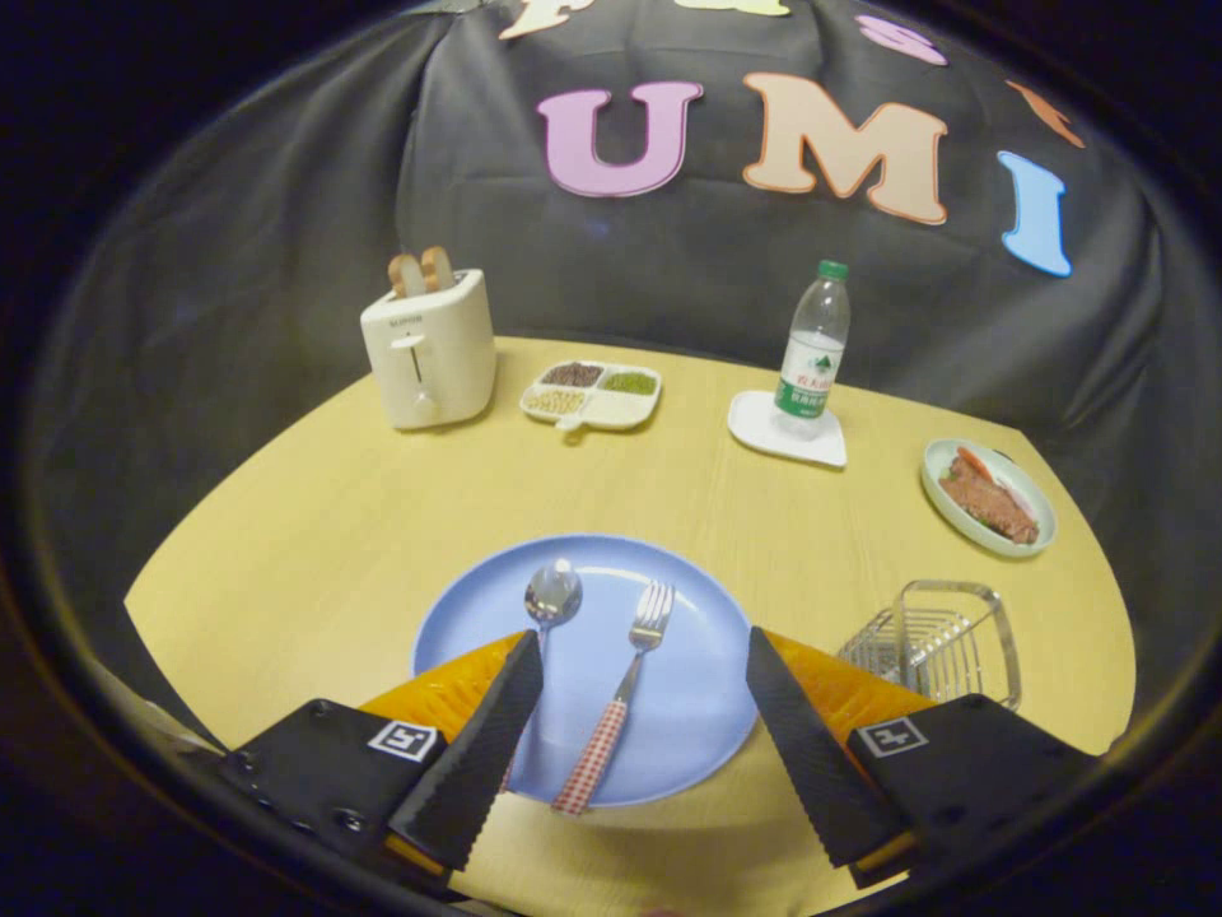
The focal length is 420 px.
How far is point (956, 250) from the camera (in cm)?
42.1
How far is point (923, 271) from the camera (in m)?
0.471
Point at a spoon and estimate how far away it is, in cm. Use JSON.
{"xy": [550, 601], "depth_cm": 26.2}
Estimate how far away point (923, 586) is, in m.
0.188
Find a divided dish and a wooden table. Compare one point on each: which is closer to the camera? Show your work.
Divided dish: pixel (593, 392), depth ≈ 48.6 cm
Wooden table: pixel (340, 535), depth ≈ 29.2 cm
Compare the depths: 29.2 < 48.6
Closer: wooden table
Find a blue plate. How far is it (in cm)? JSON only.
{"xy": [709, 715], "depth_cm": 20.4}
